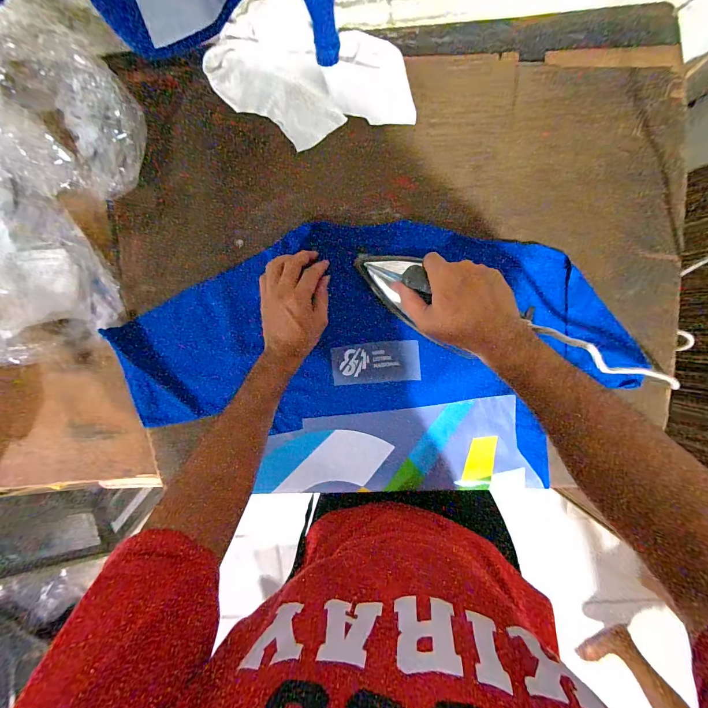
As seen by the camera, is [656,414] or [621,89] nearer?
[621,89]

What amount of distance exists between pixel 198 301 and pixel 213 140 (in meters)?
0.217

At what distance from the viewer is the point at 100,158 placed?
46.1 centimetres

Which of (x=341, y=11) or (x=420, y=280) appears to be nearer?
(x=420, y=280)

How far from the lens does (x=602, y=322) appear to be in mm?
470

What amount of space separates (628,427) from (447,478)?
294mm

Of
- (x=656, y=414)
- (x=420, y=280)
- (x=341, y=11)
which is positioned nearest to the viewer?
(x=420, y=280)

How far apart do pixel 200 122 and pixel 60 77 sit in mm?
183

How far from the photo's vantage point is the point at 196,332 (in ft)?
1.647

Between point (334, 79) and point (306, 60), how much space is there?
4.1 centimetres

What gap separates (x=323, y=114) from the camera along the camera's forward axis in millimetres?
443

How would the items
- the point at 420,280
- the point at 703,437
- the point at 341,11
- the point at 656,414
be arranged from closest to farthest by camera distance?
the point at 420,280
the point at 341,11
the point at 656,414
the point at 703,437

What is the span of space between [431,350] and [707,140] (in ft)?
2.417

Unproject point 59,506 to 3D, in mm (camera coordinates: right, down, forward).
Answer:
(-1182, 614, 1347)

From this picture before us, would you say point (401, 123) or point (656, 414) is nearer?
point (401, 123)

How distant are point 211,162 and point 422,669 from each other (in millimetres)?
584

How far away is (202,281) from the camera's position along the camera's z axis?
0.490 m

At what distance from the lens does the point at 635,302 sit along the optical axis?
1.615 ft

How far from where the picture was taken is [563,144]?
1.523ft

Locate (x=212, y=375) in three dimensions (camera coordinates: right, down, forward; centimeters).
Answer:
(-21.7, 3.3, 51.4)

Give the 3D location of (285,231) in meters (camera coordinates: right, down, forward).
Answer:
(-0.097, -0.174, 0.475)

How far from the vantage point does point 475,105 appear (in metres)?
0.448

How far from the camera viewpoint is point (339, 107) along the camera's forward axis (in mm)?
442
